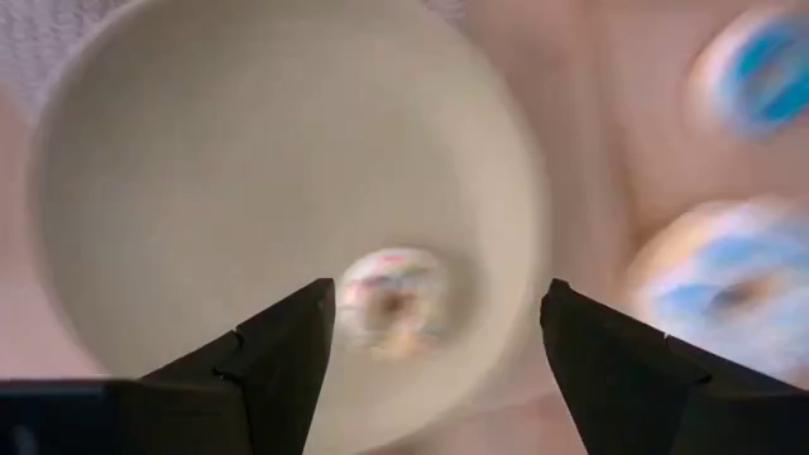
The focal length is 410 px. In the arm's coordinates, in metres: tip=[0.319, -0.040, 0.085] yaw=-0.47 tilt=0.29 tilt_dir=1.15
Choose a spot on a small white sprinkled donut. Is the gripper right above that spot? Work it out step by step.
Small white sprinkled donut: pixel (395, 301)
Spot straight below the gripper: (434, 267)
Offset right in the image ≈ -0.016 m
Offset up in the image ≈ -0.014 m
Image right, in the arm's axes = (cos(yaw), sin(yaw)) = (cos(-0.47), sin(-0.47)) = (0.892, -0.453)
Image up, in the arm's axes = (-sin(yaw), cos(yaw)) = (0.453, 0.892)
Move = offset right × image right + offset up × image up = -0.016 × (0.892, -0.453) + (-0.014) × (0.453, 0.892) = (-0.021, -0.005) m
Goal = tip + move = (0.319, -0.040) + (-0.021, -0.005) = (0.298, -0.045) m
Distance to move = √((-0.021)² + (-0.005)²) = 0.022 m
Lined up (within 0.02 m)? 0.022 ≥ 0.02, so no
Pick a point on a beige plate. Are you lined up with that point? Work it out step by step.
Beige plate: pixel (191, 190)
Spot straight below the gripper: (434, 267)
Offset right in the image ≈ -0.105 m
Offset up in the image ≈ 0.034 m
Image right, in the arm's axes = (cos(yaw), sin(yaw)) = (cos(-0.47), sin(-0.47)) = (0.892, -0.453)
Image up, in the arm's axes = (-sin(yaw), cos(yaw)) = (0.453, 0.892)
Move = offset right × image right + offset up × image up = -0.105 × (0.892, -0.453) + 0.034 × (0.453, 0.892) = (-0.078, 0.078) m
Goal = tip + move = (0.319, -0.040) + (-0.078, 0.078) = (0.241, 0.038) m
Distance to move = √((-0.078)² + 0.078²) = 0.110 m
Lined up (within 0.02 m)? 0.110 ≥ 0.02, so no
